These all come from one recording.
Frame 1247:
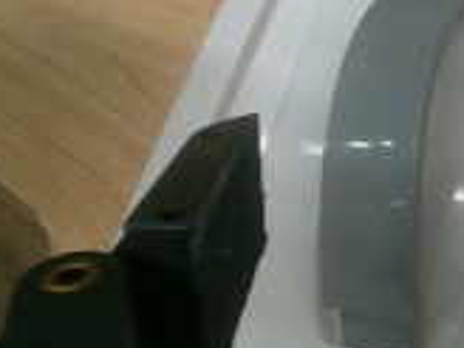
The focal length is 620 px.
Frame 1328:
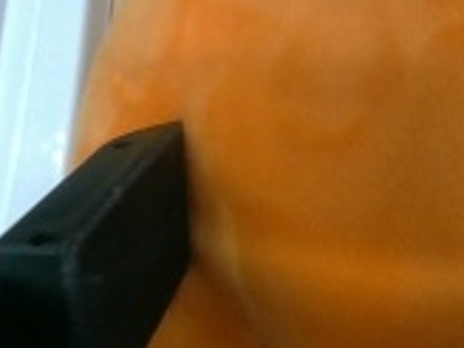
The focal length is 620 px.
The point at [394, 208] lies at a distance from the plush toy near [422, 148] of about 1.0 cm.
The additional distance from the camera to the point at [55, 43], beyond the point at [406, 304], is 12.3 cm.
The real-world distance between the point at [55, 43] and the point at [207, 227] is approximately 13.3 cm.
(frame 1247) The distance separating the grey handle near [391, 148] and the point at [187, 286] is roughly 7.3 cm.
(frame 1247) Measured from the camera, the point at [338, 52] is 20.2 cm away.
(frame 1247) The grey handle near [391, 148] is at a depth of 13.4 cm.
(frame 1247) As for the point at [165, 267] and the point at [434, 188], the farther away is the point at [434, 188].
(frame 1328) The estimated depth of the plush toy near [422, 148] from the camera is 8.9 cm.
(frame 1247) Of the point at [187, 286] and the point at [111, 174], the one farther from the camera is the point at [111, 174].
